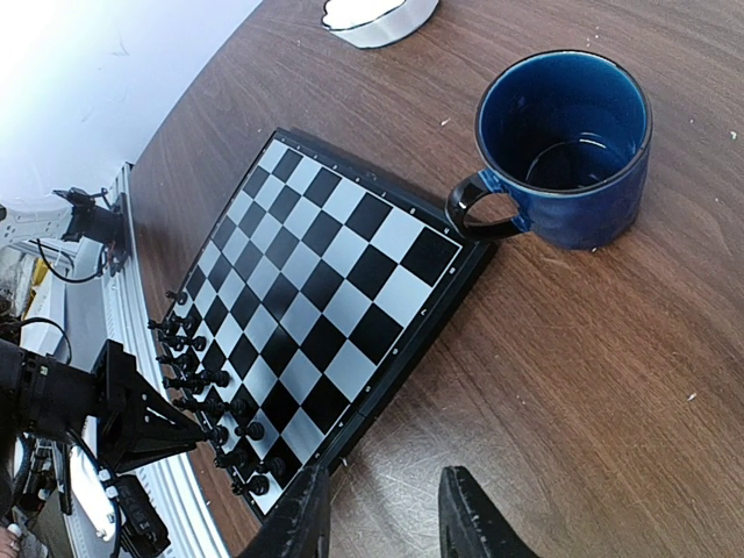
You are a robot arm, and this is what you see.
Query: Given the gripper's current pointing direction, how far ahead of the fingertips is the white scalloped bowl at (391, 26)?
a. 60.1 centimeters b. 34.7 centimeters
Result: b
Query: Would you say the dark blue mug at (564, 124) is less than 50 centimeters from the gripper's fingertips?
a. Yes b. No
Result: a
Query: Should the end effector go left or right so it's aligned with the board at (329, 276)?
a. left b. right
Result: a
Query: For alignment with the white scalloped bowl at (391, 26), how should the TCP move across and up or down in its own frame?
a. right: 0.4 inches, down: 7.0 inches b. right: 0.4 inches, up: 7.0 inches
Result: b
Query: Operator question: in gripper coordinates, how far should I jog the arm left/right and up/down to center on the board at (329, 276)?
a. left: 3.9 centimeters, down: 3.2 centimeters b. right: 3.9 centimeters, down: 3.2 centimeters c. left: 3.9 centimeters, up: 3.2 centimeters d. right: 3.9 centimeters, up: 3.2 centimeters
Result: a
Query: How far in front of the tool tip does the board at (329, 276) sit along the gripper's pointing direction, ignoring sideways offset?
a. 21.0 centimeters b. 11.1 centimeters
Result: a
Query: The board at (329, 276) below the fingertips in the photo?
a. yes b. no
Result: b
